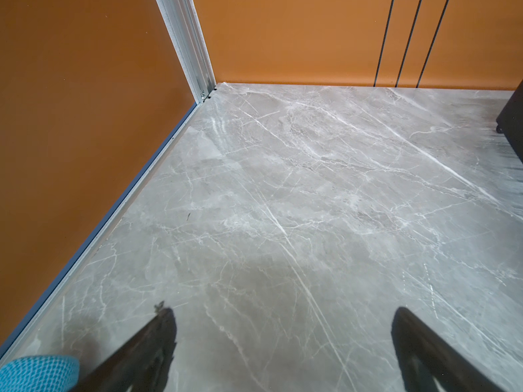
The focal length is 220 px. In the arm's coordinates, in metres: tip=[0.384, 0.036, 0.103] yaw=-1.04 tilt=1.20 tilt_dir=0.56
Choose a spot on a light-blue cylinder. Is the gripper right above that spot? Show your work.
Light-blue cylinder: at (32, 376)
Going straight down, the gripper lands at: (291, 357)
Offset right in the image ~ -0.154 m
Offset up in the image ~ -0.010 m
Image right, in the arm's axes = (cos(yaw), sin(yaw)) = (cos(-1.04), sin(-1.04)) = (0.506, -0.862)
Image up, in the arm's axes = (-sin(yaw), cos(yaw)) = (0.862, 0.506)
Move = offset right * image right + offset up * image up = -0.154 * (0.506, -0.862) + (-0.010) * (0.862, 0.506) = (-0.087, 0.128) m
Target = tip + move = (0.384, 0.036) + (-0.087, 0.128) = (0.297, 0.164) m
Length of the move = sqrt((-0.087)**2 + 0.128**2) = 0.155 m
Lined up (within 0.02 m)? 0.155 >= 0.02, so no
